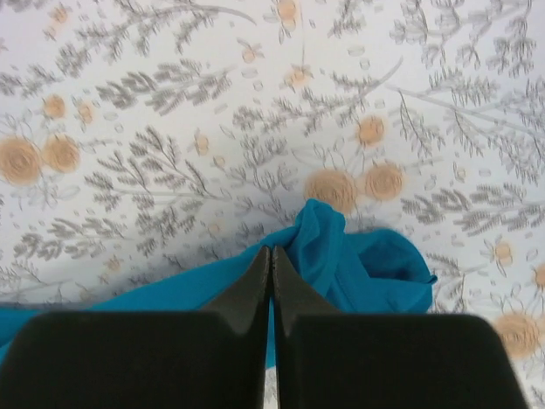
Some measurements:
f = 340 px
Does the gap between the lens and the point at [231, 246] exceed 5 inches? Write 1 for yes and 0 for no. 1
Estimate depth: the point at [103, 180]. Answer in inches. Its depth is about 11.1 inches.
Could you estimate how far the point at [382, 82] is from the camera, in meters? Looks like 0.248 meters.
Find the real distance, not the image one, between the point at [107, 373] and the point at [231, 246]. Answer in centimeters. They're about 25.0 centimeters apart.
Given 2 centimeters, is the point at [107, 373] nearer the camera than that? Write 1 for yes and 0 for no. 0
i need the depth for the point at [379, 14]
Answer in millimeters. I'd estimate 241 millimeters.
